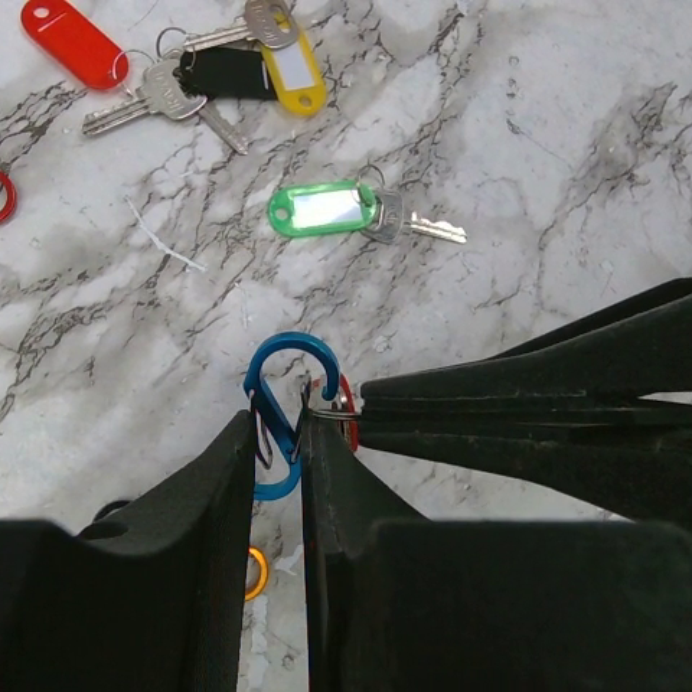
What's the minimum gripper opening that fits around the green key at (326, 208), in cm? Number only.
2.3
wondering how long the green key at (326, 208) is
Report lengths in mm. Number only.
48
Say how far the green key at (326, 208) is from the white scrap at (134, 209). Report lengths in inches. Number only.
3.2
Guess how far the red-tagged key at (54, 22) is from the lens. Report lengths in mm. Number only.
227
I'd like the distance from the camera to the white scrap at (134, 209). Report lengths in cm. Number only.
23.0
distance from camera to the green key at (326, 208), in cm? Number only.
24.8
